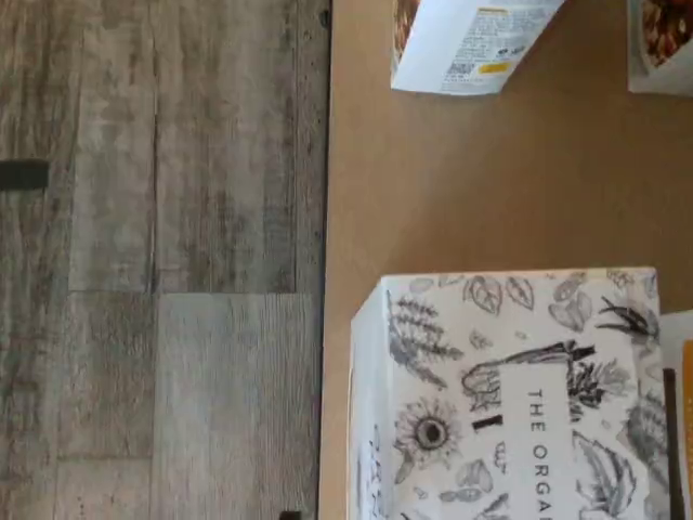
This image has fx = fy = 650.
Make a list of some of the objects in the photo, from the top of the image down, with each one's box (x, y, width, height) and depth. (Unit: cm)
- orange and white box: [391, 0, 173, 95], 29.1 cm
- orange and white box: [628, 0, 65, 95], 31.7 cm
- white patterned box: [349, 269, 320, 251], 14.3 cm

